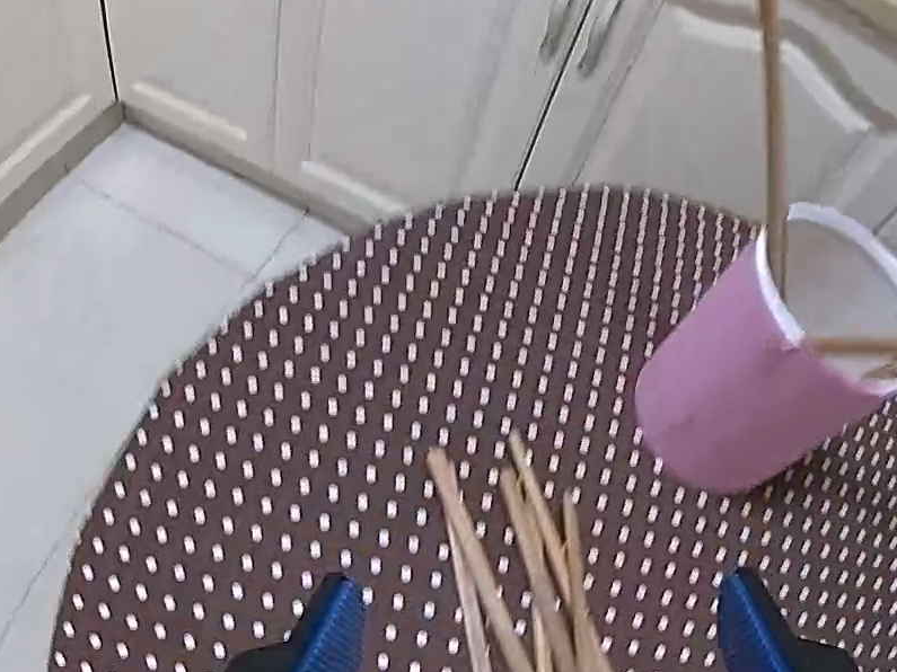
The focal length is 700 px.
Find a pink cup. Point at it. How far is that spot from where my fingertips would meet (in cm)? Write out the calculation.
Where the fingertips would meet: at (540, 589), depth: about 13.1 cm
Pink cup: at (733, 399), depth: about 24.9 cm
Forward = object depth - fingertip depth = 24.9 - 13.1 = 11.8 cm
Right of the fingertips: about 7.1 cm
Down from the fingertips: about -3.8 cm
Straight-line distance = sqrt(forward^2 + right^2 + down^2) = sqrt(11.8^2 + 7.1^2 + (-3.8)^2) = 14.3 cm
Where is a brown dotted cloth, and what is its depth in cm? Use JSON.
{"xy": [269, 466], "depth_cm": 25.1}
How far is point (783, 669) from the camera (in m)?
0.086
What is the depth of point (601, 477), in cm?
29.2
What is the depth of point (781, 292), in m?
0.234
